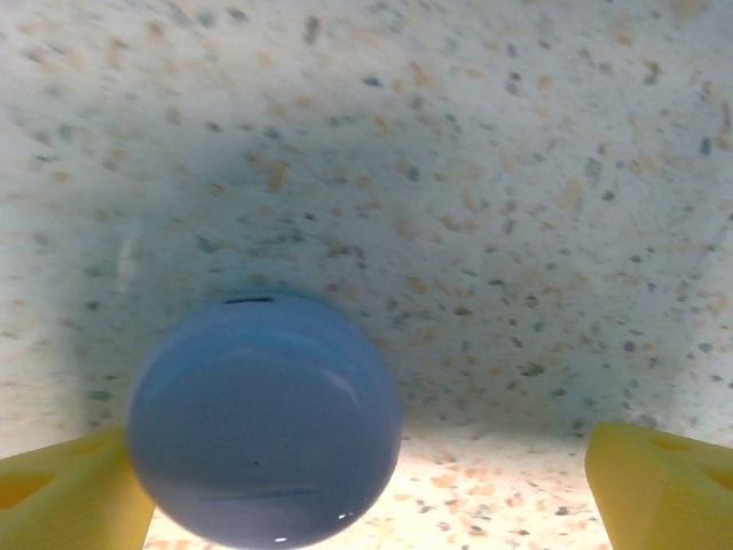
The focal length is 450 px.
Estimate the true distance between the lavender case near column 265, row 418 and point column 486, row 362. About 5cm.
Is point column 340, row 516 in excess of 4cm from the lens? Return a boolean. True
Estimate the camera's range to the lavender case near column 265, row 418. About 7cm.
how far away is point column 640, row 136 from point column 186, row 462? About 10cm.
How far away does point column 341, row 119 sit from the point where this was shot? About 8cm.
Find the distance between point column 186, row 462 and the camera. About 8cm.
